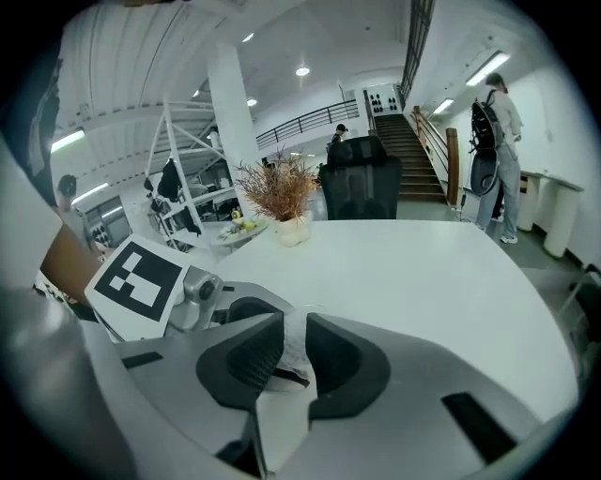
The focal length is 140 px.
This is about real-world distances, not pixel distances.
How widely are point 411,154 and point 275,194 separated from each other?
12.422ft

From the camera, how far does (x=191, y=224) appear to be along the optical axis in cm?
99.2

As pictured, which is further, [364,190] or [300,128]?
[300,128]

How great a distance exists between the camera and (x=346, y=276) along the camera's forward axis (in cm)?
26.6

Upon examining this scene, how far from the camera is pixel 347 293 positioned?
0.746 feet

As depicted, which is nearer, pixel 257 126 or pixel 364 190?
pixel 364 190

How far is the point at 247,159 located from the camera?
1091 millimetres

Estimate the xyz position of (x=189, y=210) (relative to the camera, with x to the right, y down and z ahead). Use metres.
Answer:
(-0.871, -0.256, 0.956)

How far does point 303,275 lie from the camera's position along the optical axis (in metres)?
0.298

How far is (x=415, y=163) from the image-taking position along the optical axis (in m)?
2.232

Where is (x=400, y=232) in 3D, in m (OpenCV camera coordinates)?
(0.292, -0.030, 0.356)

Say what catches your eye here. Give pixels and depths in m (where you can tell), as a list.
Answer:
- black chair [362, 177]: 0.753 m
- backpack [499, 141]
- lid [292, 330]

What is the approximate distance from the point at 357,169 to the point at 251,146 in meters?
0.943

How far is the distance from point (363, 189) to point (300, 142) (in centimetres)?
614.2

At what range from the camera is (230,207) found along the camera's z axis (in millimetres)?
3301

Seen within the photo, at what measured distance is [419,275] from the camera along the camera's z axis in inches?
8.42

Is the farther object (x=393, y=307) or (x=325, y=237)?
(x=325, y=237)

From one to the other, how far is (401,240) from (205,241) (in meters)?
1.305
